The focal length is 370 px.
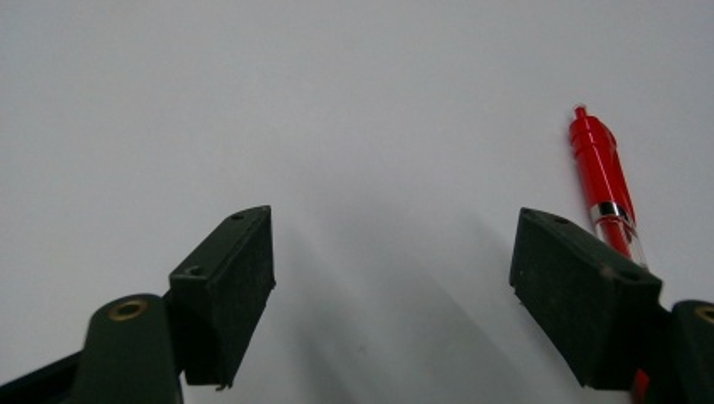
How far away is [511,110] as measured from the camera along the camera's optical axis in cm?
16.8

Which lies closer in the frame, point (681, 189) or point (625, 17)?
point (681, 189)

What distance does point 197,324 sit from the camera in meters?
0.066

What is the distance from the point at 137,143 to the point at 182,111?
2.5 cm

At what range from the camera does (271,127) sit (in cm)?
16.3

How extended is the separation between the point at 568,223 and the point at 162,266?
0.127 m

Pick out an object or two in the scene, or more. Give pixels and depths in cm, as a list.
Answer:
- red pen (605, 180): 13.6 cm

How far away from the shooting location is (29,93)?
177mm

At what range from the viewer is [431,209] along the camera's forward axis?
0.458ft

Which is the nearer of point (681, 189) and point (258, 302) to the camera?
point (258, 302)

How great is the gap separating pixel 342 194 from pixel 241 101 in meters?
0.072

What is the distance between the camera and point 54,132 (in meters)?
0.163

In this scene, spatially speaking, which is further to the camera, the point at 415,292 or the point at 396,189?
the point at 396,189

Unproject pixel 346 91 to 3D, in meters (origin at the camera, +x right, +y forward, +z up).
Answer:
(-0.004, 0.175, 0.053)

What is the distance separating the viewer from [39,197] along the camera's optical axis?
0.145 metres

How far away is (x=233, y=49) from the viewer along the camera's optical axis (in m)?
0.193

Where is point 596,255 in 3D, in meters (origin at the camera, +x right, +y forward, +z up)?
(0.048, 0.072, -0.010)

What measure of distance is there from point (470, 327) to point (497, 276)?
0.021 m
